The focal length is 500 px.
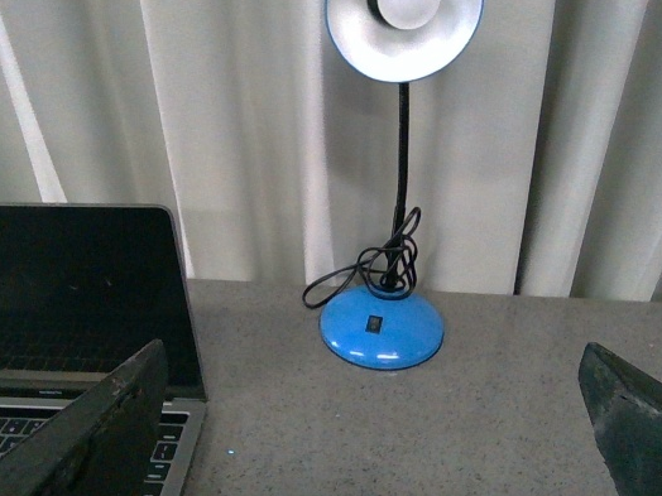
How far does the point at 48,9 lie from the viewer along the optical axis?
0.50 metres

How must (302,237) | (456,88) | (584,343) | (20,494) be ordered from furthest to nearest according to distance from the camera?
(302,237) → (584,343) → (456,88) → (20,494)

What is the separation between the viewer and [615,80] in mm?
492

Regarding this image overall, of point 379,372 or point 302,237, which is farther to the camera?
point 302,237

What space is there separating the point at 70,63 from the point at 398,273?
0.44 metres

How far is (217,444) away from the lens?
442 mm

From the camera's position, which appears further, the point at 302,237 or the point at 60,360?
the point at 302,237

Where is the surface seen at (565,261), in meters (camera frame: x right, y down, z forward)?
(0.285, 0.017, 0.615)

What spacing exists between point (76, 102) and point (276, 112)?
225 millimetres

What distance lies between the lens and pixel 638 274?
2.014ft

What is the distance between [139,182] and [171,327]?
0.982 feet

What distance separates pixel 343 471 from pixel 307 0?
0.43 m

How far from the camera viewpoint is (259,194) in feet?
2.07

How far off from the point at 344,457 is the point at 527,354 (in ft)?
0.79

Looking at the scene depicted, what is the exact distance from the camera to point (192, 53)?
1.685 feet

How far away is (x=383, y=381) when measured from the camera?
511mm

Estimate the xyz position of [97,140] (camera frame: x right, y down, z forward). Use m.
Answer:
(-0.278, -0.128, 0.592)

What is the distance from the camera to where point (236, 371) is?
0.52 m

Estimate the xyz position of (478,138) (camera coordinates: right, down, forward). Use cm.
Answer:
(15.8, -11.8, 54.0)

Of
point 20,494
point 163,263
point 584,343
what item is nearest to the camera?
point 20,494

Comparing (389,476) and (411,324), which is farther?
(411,324)

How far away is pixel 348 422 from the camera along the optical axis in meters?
0.47

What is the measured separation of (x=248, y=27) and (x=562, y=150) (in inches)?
14.28
